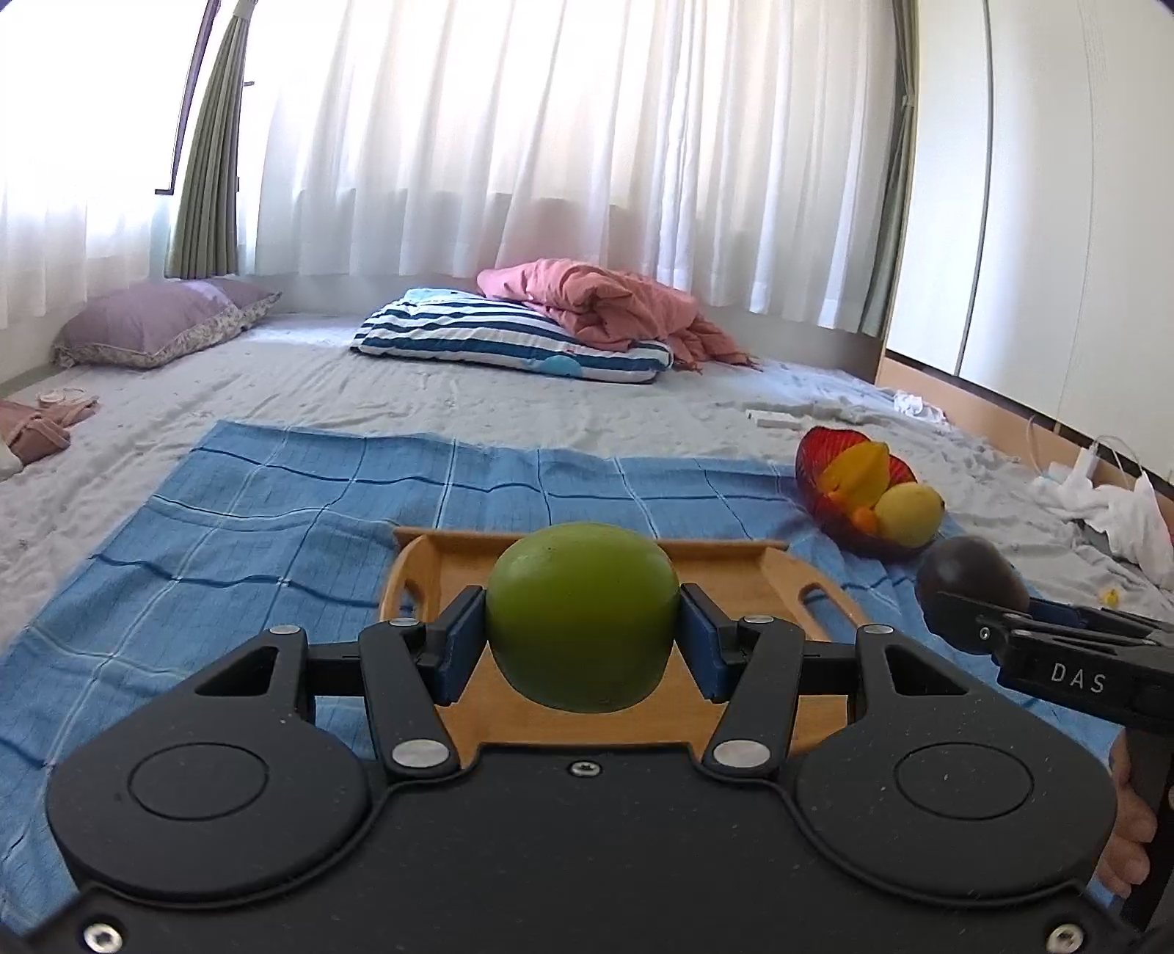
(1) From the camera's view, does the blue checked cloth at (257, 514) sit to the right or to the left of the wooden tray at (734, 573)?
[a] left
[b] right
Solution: [a] left
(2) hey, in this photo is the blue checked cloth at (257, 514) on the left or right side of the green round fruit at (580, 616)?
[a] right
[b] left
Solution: [b] left
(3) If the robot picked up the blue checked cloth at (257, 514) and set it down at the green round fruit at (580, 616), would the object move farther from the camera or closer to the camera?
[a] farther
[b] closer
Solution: [b] closer
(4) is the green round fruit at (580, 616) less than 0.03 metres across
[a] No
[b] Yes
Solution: [a] No
